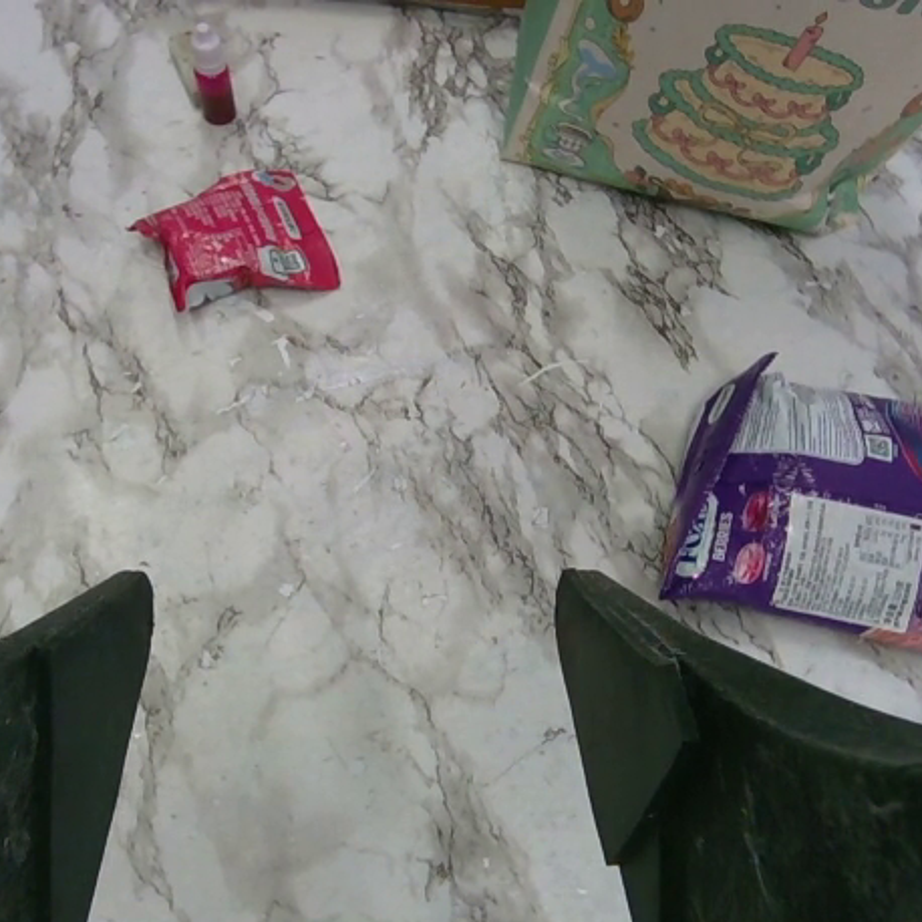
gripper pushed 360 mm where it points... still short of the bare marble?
no
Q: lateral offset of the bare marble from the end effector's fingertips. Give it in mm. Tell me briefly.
8 mm left.
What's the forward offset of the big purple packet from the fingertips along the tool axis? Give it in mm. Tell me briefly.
124 mm from the fingertips.
